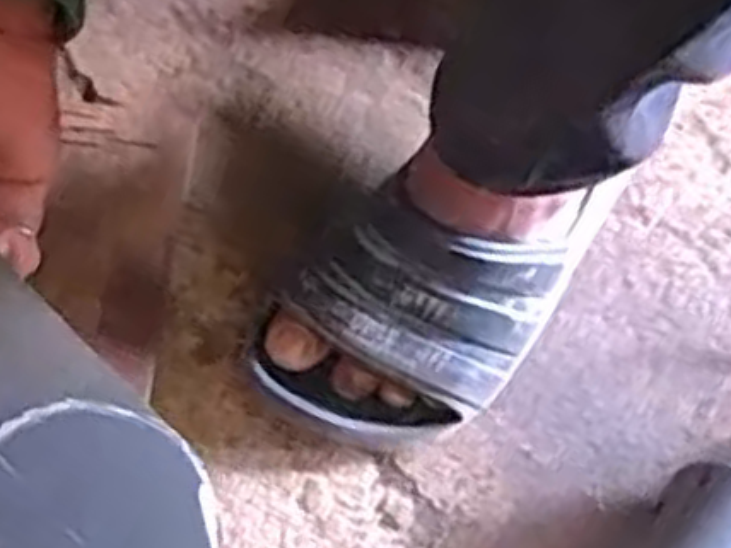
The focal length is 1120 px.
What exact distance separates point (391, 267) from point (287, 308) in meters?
0.062

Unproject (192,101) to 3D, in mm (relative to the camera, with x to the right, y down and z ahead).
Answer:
(-96, -95, 625)

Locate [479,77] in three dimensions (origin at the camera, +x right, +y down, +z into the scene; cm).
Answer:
(4.3, -7.6, 47.2)

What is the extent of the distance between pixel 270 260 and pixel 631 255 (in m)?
0.189

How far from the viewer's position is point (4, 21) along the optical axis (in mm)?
354

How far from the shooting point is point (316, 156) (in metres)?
0.629

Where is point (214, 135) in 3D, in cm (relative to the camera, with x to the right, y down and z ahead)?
(-8.3, -7.5, 62.0)

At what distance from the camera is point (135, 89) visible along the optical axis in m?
0.629

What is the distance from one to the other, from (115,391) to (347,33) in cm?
34.9

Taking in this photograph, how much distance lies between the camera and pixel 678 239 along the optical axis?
638 millimetres

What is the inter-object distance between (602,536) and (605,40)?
24.3 centimetres

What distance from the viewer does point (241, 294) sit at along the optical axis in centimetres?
59.3

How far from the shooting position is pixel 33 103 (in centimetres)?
37.0

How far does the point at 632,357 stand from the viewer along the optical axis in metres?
0.608

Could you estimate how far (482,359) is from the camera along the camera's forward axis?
549mm

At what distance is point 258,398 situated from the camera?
56.9 centimetres

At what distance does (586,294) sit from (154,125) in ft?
0.804
